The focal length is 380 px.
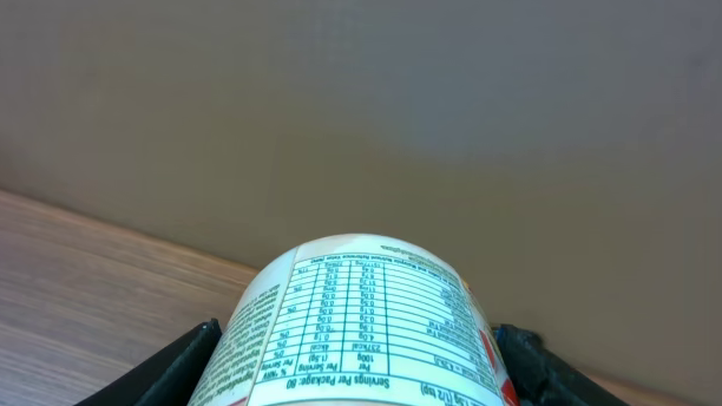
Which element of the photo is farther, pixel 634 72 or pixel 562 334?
pixel 562 334

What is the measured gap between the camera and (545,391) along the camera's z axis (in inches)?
2.73

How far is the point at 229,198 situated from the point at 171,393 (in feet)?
0.71

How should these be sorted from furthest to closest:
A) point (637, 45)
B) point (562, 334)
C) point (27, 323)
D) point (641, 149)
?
point (562, 334) > point (27, 323) > point (641, 149) > point (637, 45)

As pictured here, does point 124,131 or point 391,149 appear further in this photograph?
point 124,131

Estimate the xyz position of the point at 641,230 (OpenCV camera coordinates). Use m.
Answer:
(0.157, 0.016, 0.214)

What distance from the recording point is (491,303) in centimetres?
26.9

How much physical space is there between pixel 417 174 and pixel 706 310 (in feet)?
0.64

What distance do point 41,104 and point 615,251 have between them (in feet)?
1.29

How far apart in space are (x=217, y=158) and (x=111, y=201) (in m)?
0.12

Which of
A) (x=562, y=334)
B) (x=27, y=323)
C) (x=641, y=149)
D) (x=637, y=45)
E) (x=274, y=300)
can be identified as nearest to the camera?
(x=274, y=300)

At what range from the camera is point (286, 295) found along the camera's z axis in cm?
7.7

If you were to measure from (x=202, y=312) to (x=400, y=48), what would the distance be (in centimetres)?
21.0

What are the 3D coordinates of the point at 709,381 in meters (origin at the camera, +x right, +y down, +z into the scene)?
(0.236, 0.121, 0.259)

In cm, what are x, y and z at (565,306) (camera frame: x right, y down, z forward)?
(13.6, 6.9, 25.4)

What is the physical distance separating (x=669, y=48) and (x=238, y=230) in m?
0.27

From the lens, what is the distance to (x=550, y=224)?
226mm

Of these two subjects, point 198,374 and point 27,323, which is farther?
point 27,323

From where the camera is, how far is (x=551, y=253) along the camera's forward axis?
235mm

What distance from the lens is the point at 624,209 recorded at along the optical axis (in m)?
0.21

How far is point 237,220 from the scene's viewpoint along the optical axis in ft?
0.93

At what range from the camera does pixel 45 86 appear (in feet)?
0.85

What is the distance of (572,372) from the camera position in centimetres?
6.8
